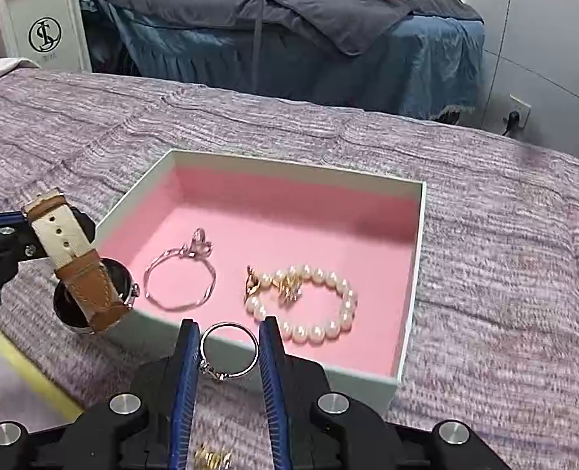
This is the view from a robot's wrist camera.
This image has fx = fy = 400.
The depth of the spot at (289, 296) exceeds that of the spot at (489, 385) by 53 millimetres.
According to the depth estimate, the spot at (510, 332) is 222 millimetres from the camera.
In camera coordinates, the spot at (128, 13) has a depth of 1334 millimetres.
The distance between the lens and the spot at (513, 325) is 225 millimetres.
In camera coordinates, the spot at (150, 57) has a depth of 1335 millimetres.
